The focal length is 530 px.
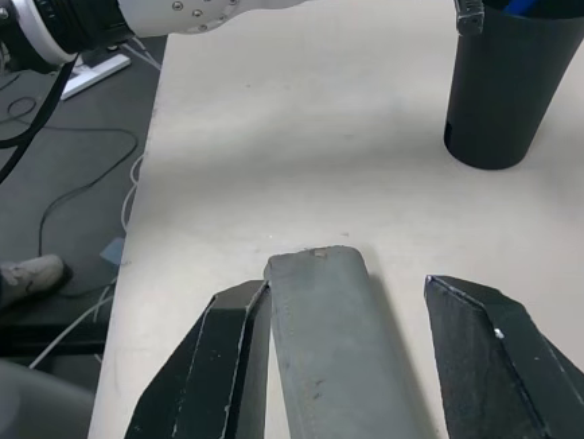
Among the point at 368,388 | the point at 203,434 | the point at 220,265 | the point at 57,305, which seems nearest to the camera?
the point at 203,434

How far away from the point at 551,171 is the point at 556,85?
6.4 cm

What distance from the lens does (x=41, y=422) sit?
40.7 centimetres

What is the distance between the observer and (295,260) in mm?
289

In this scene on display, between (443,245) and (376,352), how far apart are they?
0.091m

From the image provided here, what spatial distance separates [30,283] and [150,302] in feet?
2.789

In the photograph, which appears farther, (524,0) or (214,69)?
(214,69)

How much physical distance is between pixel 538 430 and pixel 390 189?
11.43 inches

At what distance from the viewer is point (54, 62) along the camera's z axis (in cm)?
27.8

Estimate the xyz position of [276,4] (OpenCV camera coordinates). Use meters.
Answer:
(-0.008, -0.108, 0.272)

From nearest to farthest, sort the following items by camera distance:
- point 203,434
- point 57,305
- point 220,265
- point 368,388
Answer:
point 203,434
point 368,388
point 220,265
point 57,305

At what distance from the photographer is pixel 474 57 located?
0.997 feet

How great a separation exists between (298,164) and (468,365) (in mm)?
293

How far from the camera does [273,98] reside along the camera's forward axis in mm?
418

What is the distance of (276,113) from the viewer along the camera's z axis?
0.405 m

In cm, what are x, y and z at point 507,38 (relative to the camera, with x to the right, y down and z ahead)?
(11.2, -9.4, 28.0)

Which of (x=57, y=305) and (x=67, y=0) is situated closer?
(x=67, y=0)

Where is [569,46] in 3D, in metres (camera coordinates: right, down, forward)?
(0.144, -0.089, 0.278)

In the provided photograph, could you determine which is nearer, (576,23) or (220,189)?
(576,23)

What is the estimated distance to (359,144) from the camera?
0.374 meters

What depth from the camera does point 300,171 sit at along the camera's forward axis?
36.1 cm

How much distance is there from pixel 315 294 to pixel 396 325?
46 millimetres

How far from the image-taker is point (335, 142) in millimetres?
378
